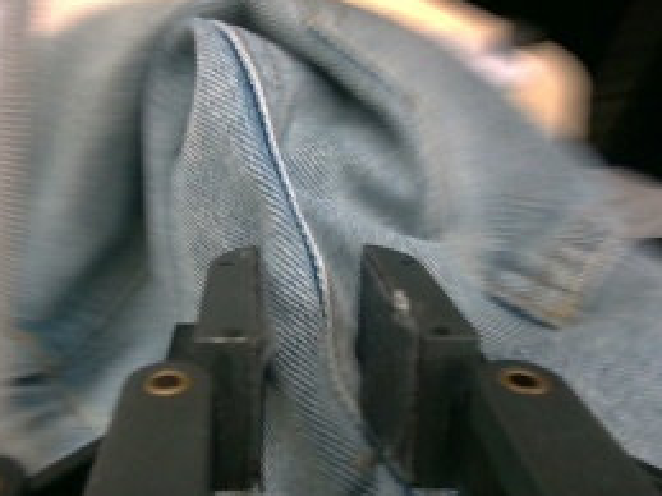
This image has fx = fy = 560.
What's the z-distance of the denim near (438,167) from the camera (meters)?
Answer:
0.136
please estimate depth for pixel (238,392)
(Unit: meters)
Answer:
0.073
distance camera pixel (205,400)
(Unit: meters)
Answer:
0.066
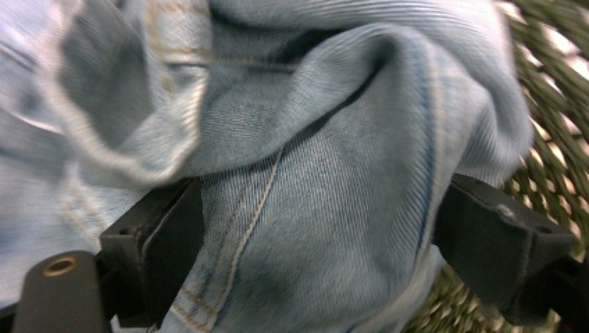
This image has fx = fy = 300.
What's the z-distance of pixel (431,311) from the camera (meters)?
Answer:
0.173
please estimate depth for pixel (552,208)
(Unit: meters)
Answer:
0.175
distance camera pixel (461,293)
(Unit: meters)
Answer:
0.174
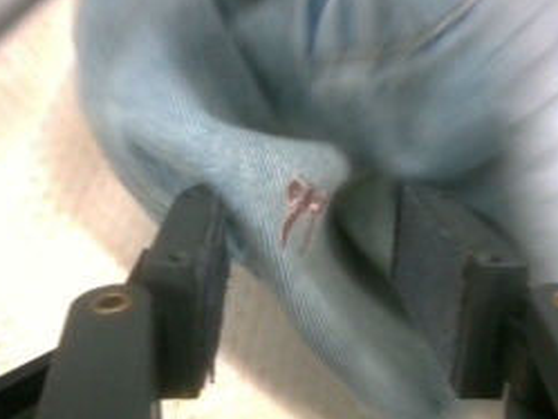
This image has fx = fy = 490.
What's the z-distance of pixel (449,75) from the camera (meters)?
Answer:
0.104
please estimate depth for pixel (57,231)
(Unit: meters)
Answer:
0.164
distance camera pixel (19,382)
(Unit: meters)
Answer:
0.063
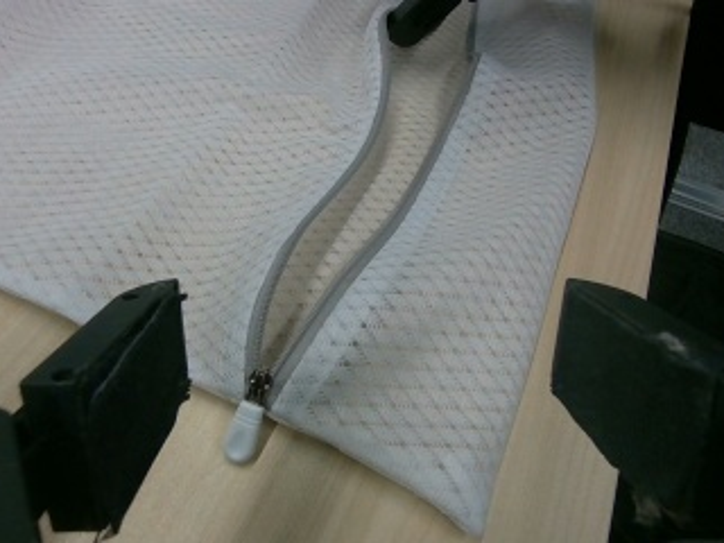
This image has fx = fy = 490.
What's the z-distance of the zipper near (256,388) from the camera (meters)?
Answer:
0.153
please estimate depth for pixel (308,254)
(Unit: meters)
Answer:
0.193
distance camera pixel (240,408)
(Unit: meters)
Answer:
0.151
